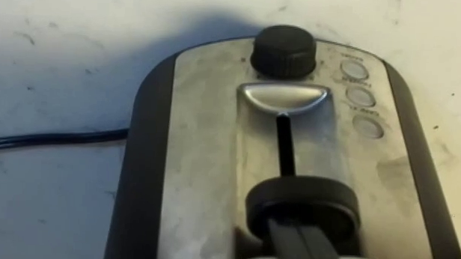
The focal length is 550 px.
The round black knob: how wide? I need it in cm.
2.7 cm
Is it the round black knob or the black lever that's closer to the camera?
The black lever
